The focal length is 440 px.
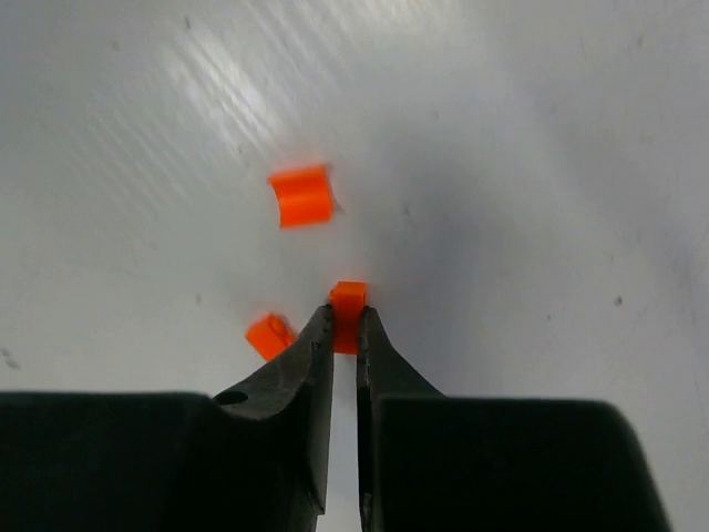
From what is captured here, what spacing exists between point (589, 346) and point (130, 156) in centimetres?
16.4

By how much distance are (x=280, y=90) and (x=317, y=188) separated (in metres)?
0.029

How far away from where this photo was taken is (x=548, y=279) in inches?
5.60

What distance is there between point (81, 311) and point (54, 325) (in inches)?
0.52

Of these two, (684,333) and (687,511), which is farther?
(687,511)

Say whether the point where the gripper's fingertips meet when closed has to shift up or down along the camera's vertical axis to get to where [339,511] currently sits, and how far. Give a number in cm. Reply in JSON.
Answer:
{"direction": "down", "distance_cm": 9.2}

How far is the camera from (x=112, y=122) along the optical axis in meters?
0.127

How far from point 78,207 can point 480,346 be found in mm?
142

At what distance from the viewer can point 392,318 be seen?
15.0 cm

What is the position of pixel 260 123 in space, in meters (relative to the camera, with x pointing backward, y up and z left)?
(-0.125, 0.041, 0.030)

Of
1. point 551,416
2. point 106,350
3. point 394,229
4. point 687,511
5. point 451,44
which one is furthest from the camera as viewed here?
point 687,511

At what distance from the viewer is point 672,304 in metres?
0.144

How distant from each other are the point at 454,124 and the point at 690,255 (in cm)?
8.7

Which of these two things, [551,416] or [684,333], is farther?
[684,333]

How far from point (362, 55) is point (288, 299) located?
3.14 inches

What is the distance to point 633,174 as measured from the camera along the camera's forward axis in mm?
127

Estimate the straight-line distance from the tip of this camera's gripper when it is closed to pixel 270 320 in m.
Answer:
0.027

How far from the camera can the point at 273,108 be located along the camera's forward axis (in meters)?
0.124

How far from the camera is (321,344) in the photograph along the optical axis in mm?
109

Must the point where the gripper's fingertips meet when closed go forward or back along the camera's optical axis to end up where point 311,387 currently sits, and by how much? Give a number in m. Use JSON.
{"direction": "back", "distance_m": 0.067}

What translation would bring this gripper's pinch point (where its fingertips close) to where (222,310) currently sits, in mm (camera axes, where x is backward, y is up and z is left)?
(-3, 2, 44)

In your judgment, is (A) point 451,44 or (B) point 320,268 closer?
(A) point 451,44

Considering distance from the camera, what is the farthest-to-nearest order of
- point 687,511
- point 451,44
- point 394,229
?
point 687,511, point 394,229, point 451,44

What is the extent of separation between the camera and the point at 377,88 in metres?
0.120

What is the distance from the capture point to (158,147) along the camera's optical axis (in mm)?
130

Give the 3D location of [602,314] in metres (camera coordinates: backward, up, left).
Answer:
(-0.147, -0.017, -0.081)

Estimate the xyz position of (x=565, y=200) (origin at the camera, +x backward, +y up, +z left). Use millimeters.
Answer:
(-131, 19, -61)
